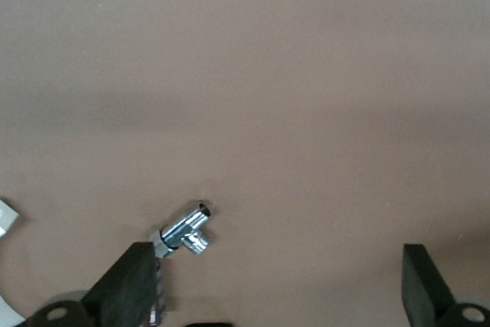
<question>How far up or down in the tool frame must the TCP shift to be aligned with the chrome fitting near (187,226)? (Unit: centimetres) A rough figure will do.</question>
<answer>down 6</answer>
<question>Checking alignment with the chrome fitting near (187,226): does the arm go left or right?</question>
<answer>left</answer>
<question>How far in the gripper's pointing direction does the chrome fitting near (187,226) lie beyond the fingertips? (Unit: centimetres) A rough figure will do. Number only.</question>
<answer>20</answer>
